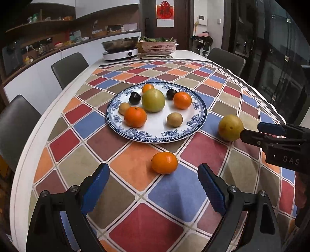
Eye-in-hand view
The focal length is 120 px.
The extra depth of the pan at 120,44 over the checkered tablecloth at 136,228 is 46 cm.
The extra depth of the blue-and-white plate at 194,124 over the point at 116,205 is 8 cm.
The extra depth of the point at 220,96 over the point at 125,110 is 7 cm.
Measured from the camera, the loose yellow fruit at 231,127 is 16 cm away.
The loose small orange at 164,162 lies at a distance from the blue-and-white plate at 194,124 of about 10 cm.
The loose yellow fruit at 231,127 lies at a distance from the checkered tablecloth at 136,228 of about 20 cm.
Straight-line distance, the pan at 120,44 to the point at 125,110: 61 cm.
